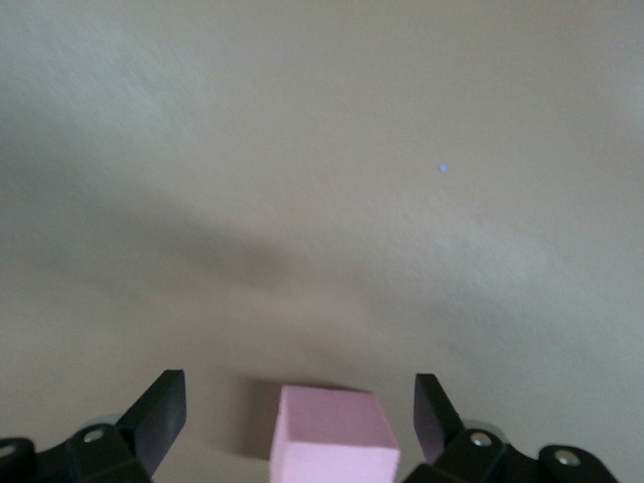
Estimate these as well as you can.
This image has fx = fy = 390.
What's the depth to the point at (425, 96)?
9.5 inches

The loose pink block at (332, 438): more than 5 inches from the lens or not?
yep

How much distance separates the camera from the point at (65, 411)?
9.9 inches

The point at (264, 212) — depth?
9.6 inches

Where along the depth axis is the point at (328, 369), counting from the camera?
10.5 inches

